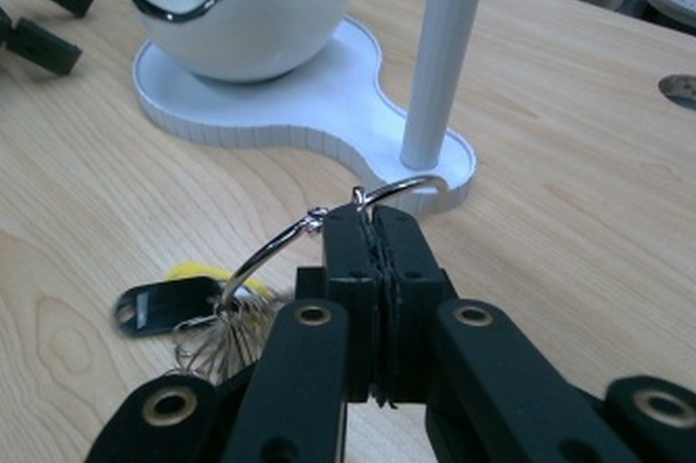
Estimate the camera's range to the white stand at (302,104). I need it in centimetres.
27.0 centimetres
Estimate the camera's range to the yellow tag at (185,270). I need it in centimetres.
20.4 centimetres
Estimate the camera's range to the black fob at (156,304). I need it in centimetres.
18.8 centimetres
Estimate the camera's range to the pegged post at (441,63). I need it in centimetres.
19.0 centimetres
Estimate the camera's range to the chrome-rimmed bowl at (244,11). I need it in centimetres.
22.4 centimetres
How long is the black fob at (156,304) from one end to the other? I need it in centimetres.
4.3 centimetres
